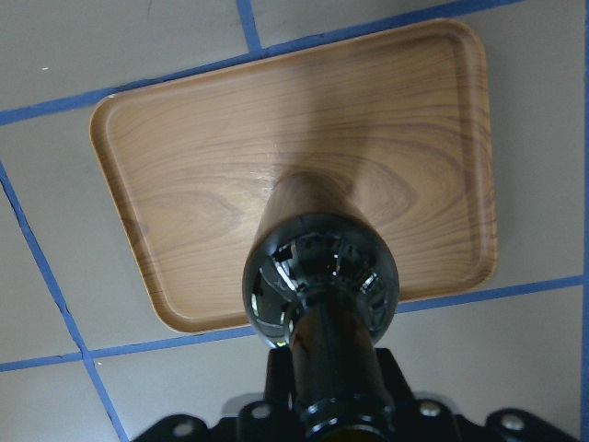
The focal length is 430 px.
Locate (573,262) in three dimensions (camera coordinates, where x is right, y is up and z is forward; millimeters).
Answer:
(238, -37, 367)

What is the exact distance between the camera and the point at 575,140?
1.083 ft

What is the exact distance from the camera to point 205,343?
16.44 inches

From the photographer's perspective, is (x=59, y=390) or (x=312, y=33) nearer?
(x=312, y=33)

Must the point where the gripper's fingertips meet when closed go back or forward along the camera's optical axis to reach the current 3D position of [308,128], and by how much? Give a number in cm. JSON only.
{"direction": "forward", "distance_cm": 17.6}

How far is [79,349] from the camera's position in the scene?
428 millimetres

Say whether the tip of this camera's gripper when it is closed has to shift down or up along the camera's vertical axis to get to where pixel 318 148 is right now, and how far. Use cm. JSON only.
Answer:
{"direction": "up", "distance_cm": 11.6}

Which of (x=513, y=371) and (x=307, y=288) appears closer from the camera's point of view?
(x=307, y=288)

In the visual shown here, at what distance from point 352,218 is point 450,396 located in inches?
12.51

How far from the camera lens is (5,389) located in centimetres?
45.3

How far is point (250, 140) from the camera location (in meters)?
0.342

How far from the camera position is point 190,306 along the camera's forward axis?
1.318ft

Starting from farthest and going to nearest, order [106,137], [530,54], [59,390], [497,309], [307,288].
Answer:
[59,390]
[497,309]
[106,137]
[530,54]
[307,288]

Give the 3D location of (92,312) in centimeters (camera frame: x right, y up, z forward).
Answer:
(-19.9, -8.9, 41.1)

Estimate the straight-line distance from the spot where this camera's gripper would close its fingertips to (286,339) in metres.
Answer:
0.023

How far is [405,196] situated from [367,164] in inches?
1.65

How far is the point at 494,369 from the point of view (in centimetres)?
41.1

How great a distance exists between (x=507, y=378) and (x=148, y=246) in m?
0.364

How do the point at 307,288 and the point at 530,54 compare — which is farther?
the point at 530,54

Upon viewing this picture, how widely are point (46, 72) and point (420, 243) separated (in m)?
0.333

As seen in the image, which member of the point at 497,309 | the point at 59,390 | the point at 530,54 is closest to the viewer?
the point at 530,54

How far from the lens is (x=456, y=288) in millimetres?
373

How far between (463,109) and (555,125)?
73 mm

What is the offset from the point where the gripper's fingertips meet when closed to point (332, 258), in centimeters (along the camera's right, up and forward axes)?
(0.2, 4.2, 1.8)

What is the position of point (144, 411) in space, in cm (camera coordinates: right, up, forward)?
(-16.4, -20.4, 45.3)

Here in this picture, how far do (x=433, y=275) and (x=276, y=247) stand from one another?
0.762 feet

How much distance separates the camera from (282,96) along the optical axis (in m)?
0.329
